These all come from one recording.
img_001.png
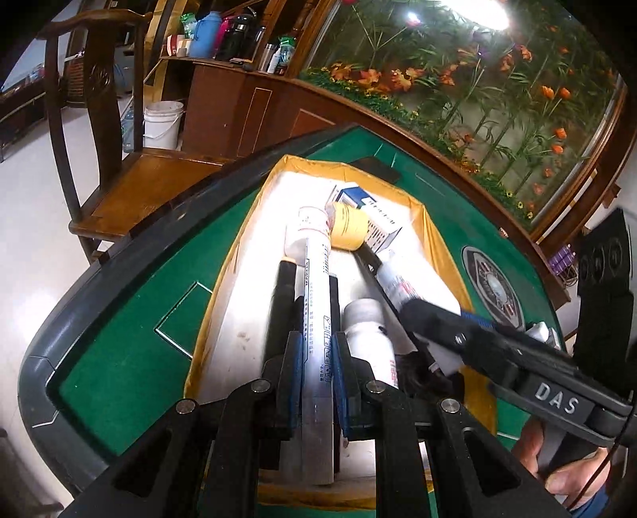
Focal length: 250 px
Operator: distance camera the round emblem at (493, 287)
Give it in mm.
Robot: Approximately 337 mm.
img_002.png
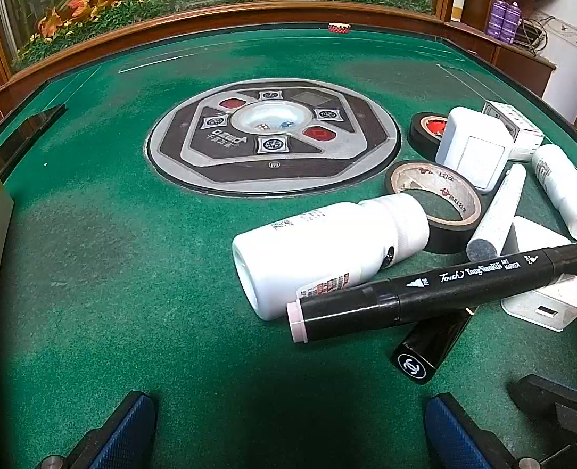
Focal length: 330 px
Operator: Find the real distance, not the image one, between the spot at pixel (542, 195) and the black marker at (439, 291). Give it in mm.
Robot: Approximately 184 mm.
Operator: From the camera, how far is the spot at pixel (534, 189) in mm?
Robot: Approximately 202 mm.
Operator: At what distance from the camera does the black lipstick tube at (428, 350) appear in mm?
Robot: Approximately 102 mm.
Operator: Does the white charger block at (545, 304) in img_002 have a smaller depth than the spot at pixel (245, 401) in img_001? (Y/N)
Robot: N.
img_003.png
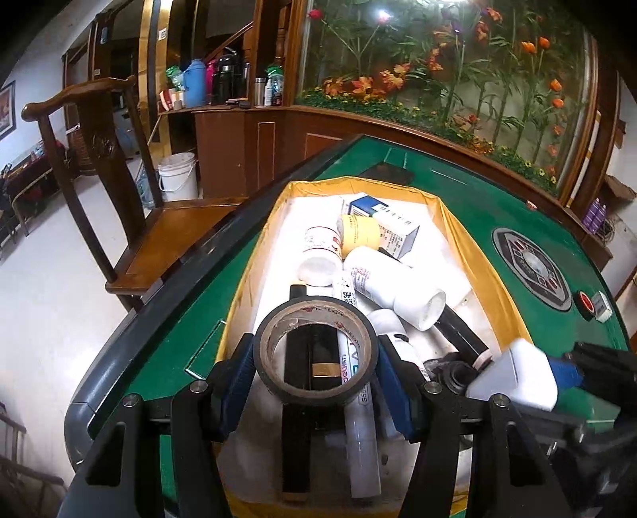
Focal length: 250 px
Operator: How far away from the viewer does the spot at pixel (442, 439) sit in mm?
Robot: Approximately 49 mm.
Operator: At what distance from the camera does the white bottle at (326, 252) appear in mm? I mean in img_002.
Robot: Approximately 114 mm.
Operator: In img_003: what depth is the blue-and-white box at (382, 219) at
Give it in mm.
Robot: Approximately 216 mm.
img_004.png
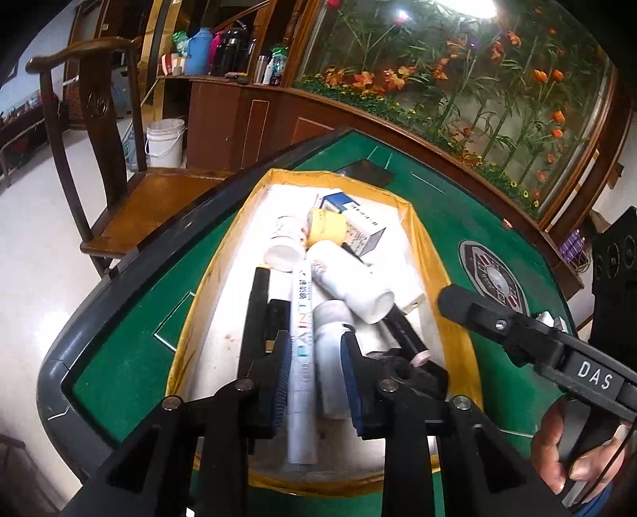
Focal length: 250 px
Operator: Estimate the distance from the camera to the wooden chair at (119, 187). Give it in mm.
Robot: Approximately 511 mm.
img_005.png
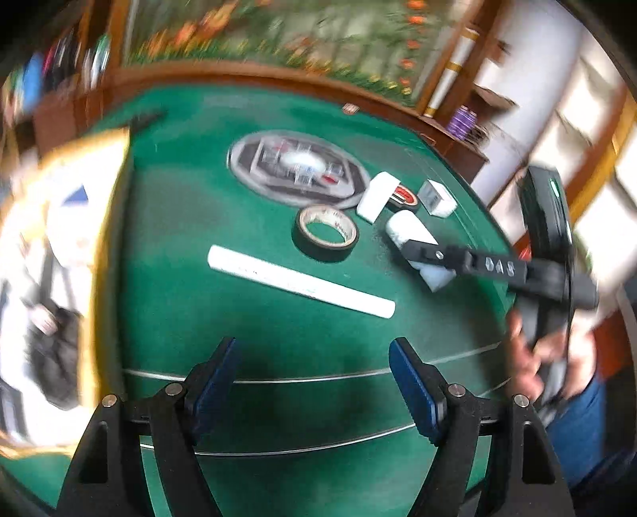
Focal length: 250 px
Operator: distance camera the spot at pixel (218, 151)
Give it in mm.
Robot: Approximately 268 mm.
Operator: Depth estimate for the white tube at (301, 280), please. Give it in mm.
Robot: Approximately 186 mm.
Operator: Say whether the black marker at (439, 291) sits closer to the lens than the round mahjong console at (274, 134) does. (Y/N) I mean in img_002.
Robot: Y.
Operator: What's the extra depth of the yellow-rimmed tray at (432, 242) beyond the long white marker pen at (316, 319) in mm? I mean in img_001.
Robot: Approximately 120 mm.
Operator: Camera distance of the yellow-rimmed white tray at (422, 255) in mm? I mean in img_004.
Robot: Approximately 241 mm.
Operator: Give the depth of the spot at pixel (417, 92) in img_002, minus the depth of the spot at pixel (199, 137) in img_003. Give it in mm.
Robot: -988 mm.
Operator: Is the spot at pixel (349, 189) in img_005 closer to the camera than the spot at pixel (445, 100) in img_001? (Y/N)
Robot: Y.
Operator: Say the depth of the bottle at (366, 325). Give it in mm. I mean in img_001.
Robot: Approximately 147 mm.
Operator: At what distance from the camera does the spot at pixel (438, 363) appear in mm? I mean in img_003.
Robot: Approximately 135 mm.
